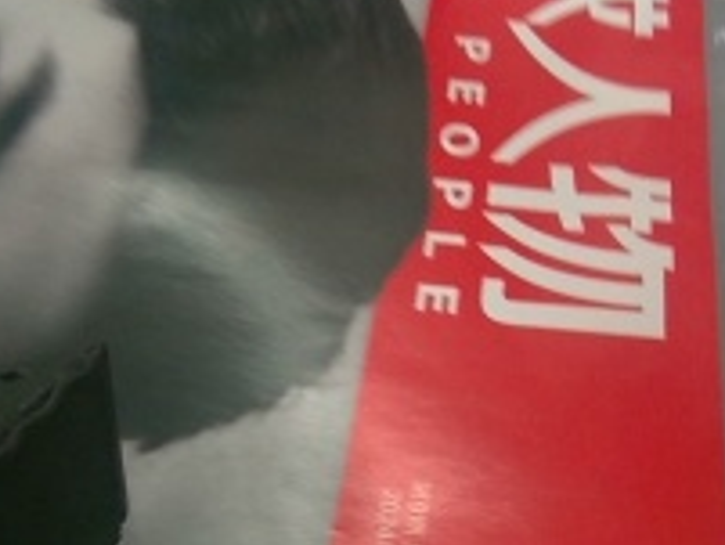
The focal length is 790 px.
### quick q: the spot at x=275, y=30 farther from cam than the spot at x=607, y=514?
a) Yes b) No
a

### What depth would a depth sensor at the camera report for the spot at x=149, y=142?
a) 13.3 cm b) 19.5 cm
a

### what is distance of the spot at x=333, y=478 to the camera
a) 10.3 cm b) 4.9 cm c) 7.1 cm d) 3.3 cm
a

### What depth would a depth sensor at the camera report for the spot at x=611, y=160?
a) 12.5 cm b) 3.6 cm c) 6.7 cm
a

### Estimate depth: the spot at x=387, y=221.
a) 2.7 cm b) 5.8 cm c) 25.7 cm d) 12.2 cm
d

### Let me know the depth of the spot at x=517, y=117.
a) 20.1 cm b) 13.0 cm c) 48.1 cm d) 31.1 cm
b

